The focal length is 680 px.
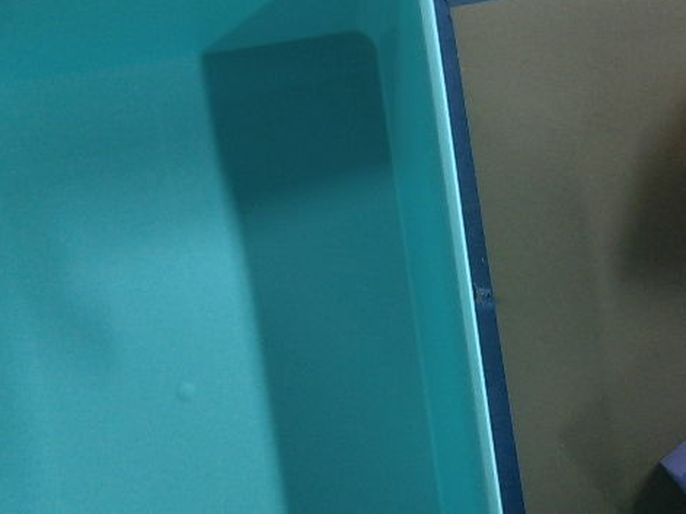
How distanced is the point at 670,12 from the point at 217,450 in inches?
11.35

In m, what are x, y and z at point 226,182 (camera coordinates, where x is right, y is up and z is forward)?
(-0.053, 0.034, 0.314)

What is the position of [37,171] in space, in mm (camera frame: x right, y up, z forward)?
(-141, 39, 315)

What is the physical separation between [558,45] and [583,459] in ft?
0.627

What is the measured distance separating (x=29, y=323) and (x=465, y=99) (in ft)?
0.744

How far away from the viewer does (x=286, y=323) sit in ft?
1.033

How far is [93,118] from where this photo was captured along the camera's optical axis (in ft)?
1.030

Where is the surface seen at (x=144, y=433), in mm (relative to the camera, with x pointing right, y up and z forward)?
(-94, -84, 317)

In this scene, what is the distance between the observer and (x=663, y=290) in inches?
12.28

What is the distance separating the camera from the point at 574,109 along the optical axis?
0.311 metres

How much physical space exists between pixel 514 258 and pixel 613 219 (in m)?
0.048

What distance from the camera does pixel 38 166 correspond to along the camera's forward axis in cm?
31.5

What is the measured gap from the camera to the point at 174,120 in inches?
12.34

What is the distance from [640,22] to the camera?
0.309 metres

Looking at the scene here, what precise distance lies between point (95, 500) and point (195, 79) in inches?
8.01

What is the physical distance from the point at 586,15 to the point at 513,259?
114 mm

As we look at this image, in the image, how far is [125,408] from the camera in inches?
12.48

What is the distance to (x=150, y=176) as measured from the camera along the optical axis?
1.031 ft
